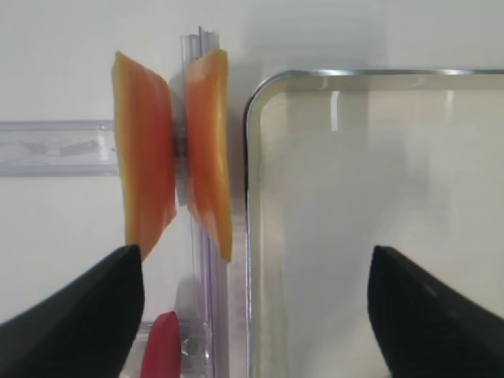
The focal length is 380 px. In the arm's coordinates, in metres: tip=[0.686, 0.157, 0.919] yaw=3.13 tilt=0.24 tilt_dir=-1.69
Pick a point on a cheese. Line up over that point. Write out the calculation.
Cheese: pixel (143, 165)
Spot straight below the gripper: (247, 187)
Error right in the picture ~ -0.045 m
Error up in the picture ~ 0.025 m
Picture right, in the arm's axes = (cos(yaw), sin(yaw)) = (cos(3.13), sin(3.13)) = (-1.000, 0.012)
Picture up, in the arm's axes = (-sin(yaw), cos(yaw)) = (-0.012, -1.000)
Move = error right * picture right + error up * picture up = -0.045 * (-1.000, 0.012) + 0.025 * (-0.012, -1.000) = (0.045, -0.026) m
New position = tip + move = (0.686, 0.157) + (0.045, -0.026) = (0.731, 0.131) m
Length of the move = sqrt(0.045**2 + (-0.026)**2) = 0.052 m
Lined up before moving (within 0.02 m)? 0.052 >= 0.02, so no
